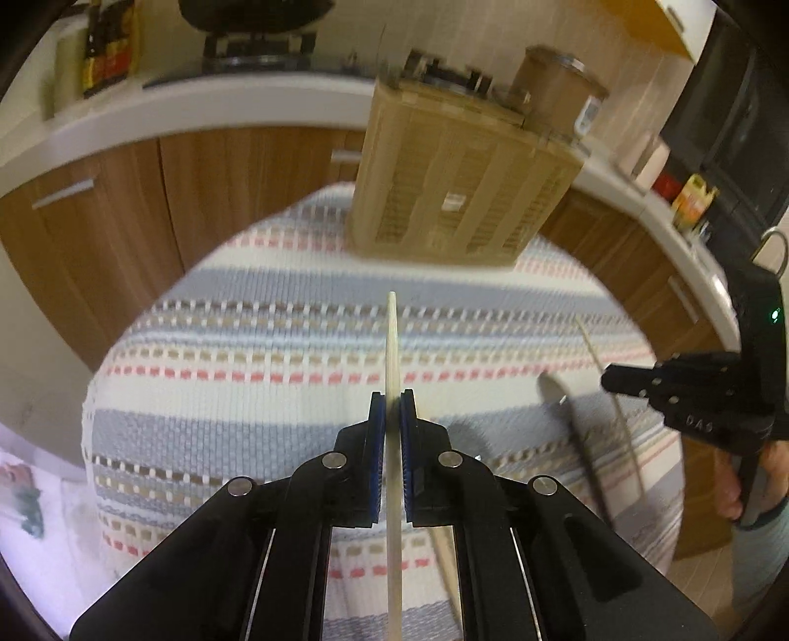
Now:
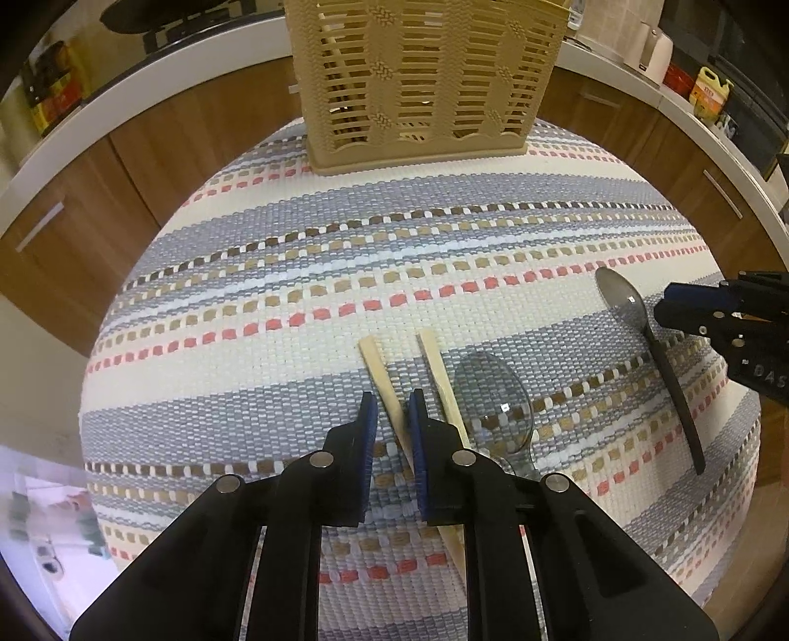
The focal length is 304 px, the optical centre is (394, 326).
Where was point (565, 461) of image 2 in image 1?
hidden
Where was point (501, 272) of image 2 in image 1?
[478, 368]
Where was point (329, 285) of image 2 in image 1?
[361, 357]
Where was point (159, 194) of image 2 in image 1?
[185, 210]
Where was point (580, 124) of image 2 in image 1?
[562, 229]
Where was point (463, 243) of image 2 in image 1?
[458, 342]
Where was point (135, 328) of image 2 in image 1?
[177, 348]
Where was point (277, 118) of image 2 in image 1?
[312, 173]
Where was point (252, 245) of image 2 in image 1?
[299, 307]
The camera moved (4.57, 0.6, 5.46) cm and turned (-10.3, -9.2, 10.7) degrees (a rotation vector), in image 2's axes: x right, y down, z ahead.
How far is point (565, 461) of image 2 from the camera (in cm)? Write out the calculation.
Match in image 1: hidden, so can't triangulate
Depth by eye ≈ 11.8 cm
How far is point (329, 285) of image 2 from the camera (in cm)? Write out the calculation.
Match in image 1: (361, 357)
Lens distortion: small
With the camera's turn undone = (361, 357) rotated by (10.3, 9.2, -10.7) degrees = (411, 303)
Parallax in x = 411 − 329 = 82 px
Pixels from centre = 411 − 394 = 17 px
Depth = (focal length × move right − pixels from centre × move ahead) / parallax = (304 × 4.57 − 17 × 5.46) / 82 = (1389.28 − 92.82) / 82 = 1296.46 / 82 = 15.8 cm
